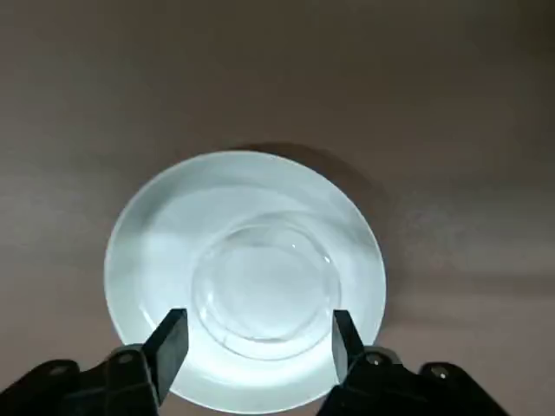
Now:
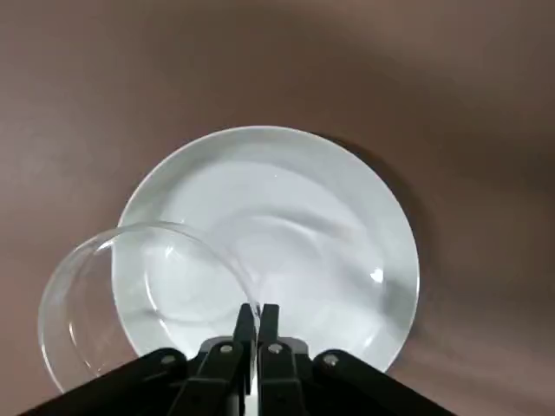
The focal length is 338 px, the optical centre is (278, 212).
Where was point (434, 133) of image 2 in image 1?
[363, 118]
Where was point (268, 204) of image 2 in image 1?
[232, 217]
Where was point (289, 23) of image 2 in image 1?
[207, 52]
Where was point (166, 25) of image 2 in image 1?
[100, 81]
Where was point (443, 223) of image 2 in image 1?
[393, 196]
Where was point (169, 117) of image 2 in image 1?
[126, 162]
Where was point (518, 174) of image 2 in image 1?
[449, 136]
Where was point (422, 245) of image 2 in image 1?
[379, 220]
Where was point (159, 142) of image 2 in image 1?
[124, 186]
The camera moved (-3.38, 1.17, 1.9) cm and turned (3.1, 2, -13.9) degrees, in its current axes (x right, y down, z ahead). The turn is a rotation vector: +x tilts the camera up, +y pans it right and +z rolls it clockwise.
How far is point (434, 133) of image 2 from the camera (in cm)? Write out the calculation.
In image 1: (363, 118)
Lens distortion: small
Corrected for the turn = (363, 118) rotated by (-3.1, -2, 13.9) degrees = (367, 159)
Shift in x = 367 − 434 = -67 px
Pixels from centre = 367 − 278 = 89 px
Depth = (focal length × move right − pixels from centre × move ahead) / shift = (338 × (-3.38) − 89 × 1.9) / (-67) = (-1142.44 − 169.1) / (-67) = -1311.54 / (-67) = 19.6 cm
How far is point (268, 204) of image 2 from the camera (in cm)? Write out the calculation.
In image 1: (232, 217)
Lens distortion: small
Corrected for the turn = (232, 217) rotated by (-3.1, -2, 13.9) degrees = (218, 223)
Shift in x = 218 − 268 = -50 px
Pixels from centre = 218 − 278 = -60 px
Depth = (focal length × move right − pixels from centre × move ahead) / shift = (338 × (-3.38) − (-60) × 1.9) / (-50) = (-1142.44 − (-114)) / (-50) = -1028.44 / (-50) = 20.6 cm
